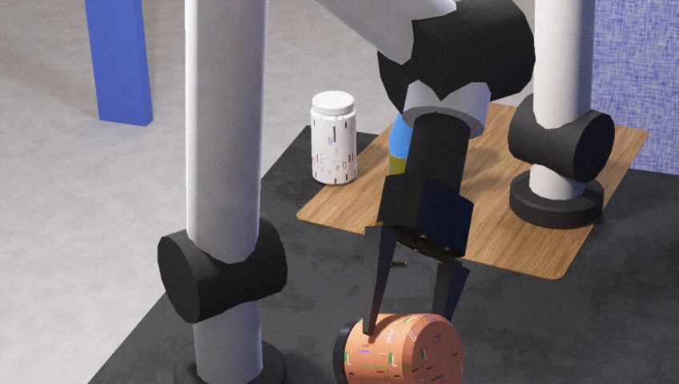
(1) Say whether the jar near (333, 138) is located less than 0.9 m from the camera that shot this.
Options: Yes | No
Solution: No
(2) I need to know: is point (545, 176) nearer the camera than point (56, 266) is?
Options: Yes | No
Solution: Yes
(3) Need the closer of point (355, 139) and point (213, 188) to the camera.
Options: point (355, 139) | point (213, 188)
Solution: point (213, 188)
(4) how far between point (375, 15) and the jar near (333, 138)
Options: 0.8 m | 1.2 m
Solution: 0.8 m
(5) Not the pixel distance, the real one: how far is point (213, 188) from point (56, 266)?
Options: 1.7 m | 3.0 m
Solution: 1.7 m
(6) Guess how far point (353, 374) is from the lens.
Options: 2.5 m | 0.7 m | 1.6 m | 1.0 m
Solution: 1.0 m
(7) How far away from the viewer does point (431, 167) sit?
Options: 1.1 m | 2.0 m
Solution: 1.1 m
